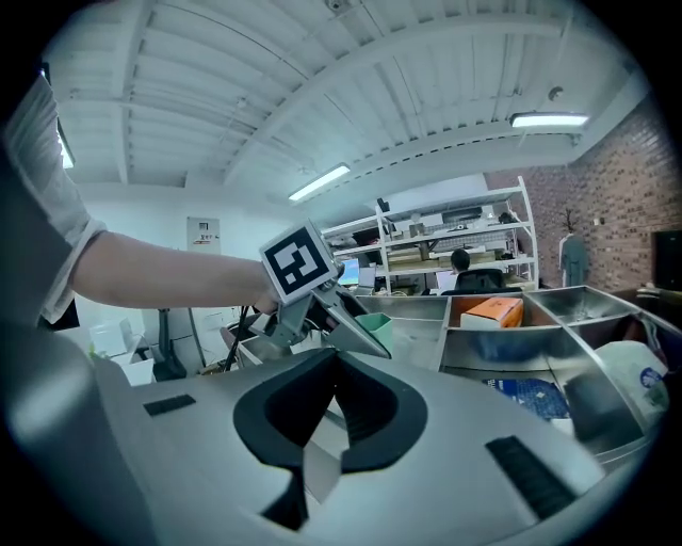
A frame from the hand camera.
Prompt: Would you say the spot at pixel (x=391, y=127) or the spot at pixel (x=346, y=202) is farther from the camera? Tell me briefly.
Response: the spot at pixel (x=346, y=202)

Prompt: Estimate depth: the spot at pixel (x=387, y=129). [m] Tell me briefly.
Response: 1.65 metres or so.

Prompt: What's the depth to the spot at pixel (x=347, y=149), in m? Answer in a sentence.
Response: I'd estimate 2.06 metres.

Prompt: need distance the spot at pixel (x=347, y=149) to the spot at pixel (x=346, y=202)
[m] Answer in a sentence.
Response: My estimate is 1.20 metres.

